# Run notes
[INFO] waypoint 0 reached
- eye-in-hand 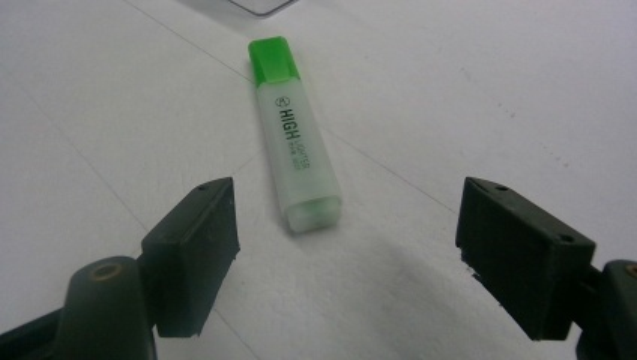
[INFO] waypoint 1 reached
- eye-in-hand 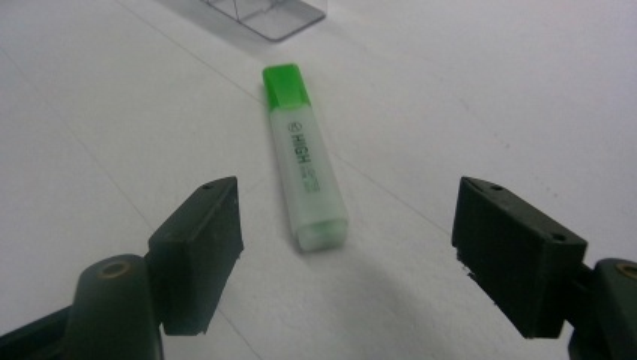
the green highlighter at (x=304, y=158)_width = 2.5 centimetres
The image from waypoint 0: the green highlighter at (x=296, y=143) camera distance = 14.5 centimetres
